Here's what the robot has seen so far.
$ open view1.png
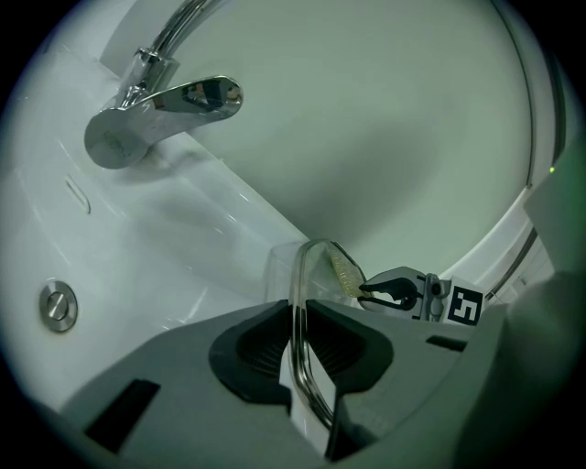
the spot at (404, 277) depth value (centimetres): 18.2
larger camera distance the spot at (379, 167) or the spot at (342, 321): spot at (379, 167)
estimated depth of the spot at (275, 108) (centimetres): 20.9
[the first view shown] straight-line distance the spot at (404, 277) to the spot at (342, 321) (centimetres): 19.3
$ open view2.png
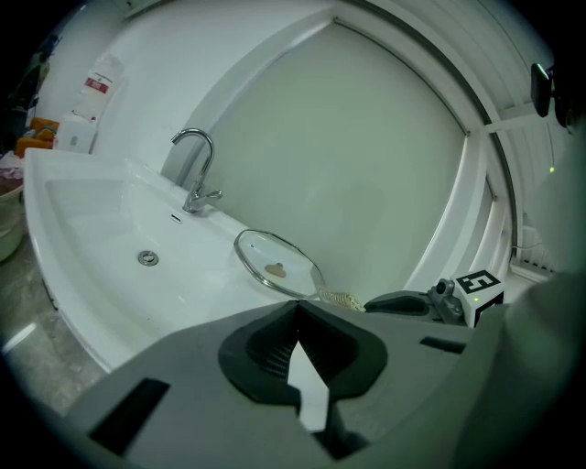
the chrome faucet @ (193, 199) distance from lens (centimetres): 37.2
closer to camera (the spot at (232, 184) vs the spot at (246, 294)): spot at (246, 294)
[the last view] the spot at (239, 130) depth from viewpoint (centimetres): 56.9
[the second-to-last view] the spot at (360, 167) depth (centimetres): 27.9
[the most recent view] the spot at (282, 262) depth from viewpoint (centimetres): 51.8
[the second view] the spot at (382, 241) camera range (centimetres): 72.1
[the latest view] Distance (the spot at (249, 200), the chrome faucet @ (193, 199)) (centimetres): 28.3
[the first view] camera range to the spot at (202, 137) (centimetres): 22.4
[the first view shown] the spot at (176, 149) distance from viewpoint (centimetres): 11.4
